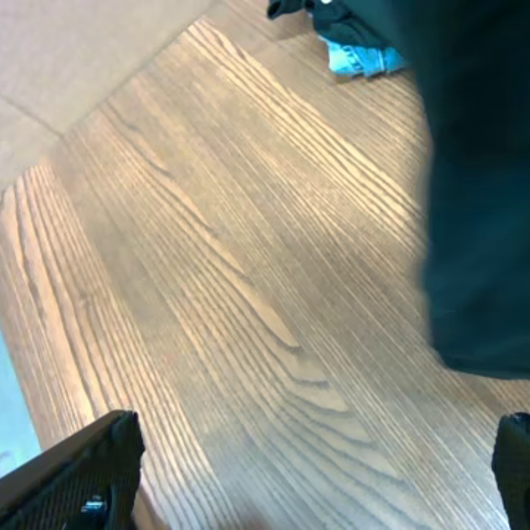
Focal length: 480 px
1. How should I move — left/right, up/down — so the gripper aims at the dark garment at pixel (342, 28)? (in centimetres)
right 2.2 centimeters / up 8.6 centimeters
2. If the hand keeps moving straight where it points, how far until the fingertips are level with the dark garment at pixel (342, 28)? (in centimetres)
44.1 centimeters
